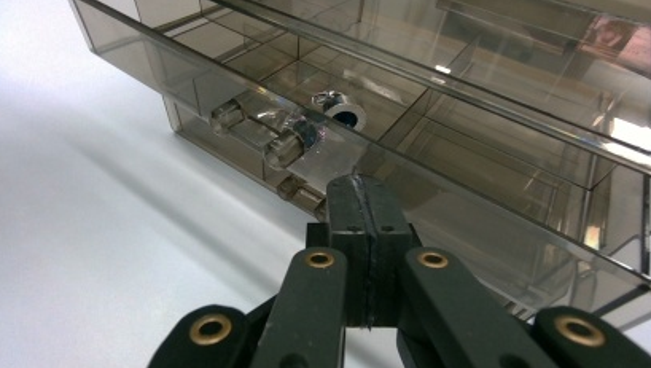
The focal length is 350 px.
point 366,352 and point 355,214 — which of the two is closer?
point 355,214

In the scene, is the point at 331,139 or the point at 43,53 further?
the point at 43,53

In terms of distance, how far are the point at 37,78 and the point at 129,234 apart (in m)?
0.179

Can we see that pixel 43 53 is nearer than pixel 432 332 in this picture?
No

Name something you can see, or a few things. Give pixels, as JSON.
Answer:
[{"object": "low drawer", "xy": [307, 94]}]

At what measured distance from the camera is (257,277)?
174mm

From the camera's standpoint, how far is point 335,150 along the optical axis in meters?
0.106

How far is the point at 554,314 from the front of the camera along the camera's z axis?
5.4cm

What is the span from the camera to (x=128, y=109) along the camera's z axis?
24.9 cm

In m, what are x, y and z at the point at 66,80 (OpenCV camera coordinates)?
(-0.200, -0.080, 0.264)

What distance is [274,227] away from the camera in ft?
0.638

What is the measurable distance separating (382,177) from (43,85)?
0.945 feet

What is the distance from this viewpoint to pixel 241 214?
198mm

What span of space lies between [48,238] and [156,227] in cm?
5.2

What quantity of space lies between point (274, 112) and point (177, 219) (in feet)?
0.351

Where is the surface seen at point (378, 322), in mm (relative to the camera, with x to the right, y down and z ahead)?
(12, 31, 78)

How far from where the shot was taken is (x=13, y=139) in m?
0.220

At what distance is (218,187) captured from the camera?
210 millimetres
